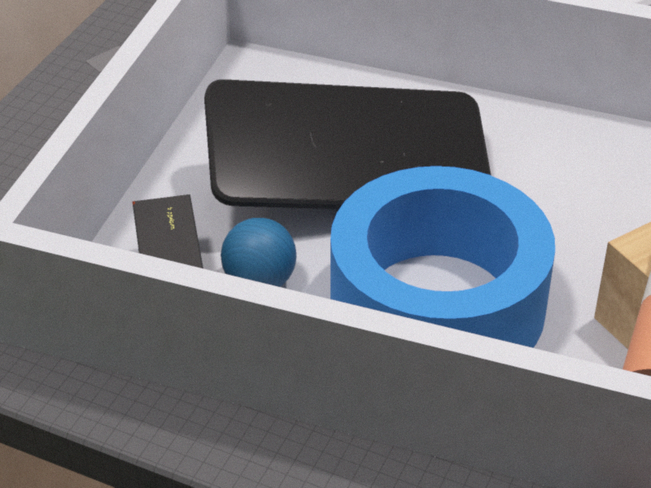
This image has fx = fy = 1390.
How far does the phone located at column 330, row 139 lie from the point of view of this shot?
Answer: Roughly 773 mm
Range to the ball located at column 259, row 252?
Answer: Roughly 711 mm
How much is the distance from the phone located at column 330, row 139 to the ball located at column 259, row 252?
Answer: Roughly 96 mm
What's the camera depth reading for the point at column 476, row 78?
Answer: Roughly 866 mm
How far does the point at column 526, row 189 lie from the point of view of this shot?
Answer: Roughly 799 mm
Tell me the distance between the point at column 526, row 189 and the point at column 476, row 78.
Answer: Roughly 101 mm
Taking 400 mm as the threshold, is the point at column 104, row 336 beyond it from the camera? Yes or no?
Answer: Yes
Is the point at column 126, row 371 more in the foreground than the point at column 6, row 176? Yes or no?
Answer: Yes
